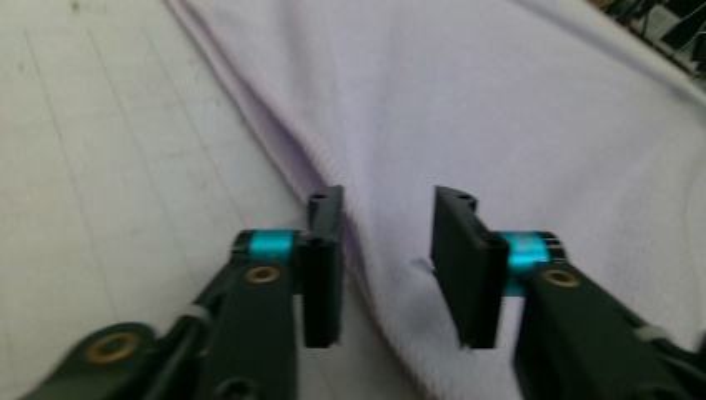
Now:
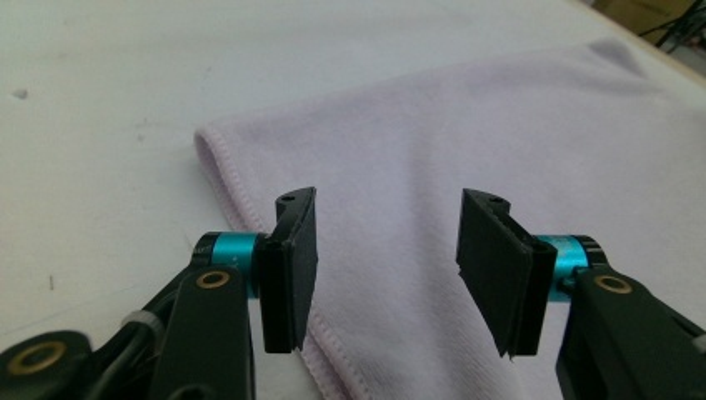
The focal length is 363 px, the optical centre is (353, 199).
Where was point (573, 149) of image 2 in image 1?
out of view
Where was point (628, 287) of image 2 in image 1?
on the gripper
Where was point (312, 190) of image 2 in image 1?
on the gripper
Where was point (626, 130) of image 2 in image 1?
out of view
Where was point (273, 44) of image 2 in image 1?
out of view
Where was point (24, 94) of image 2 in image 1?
out of view
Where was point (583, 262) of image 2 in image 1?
on the gripper
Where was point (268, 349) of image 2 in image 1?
on the gripper
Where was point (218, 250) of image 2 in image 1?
on the gripper
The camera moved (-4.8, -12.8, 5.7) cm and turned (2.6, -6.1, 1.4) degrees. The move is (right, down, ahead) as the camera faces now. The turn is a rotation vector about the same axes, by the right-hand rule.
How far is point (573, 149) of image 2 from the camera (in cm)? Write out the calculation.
Match in image 1: out of view, so can't triangulate
Depth by eye: about 23.4 cm
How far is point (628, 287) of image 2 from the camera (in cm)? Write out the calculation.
Match in image 1: it moves with the camera, so can't triangulate
Depth by eye: about 6.6 cm
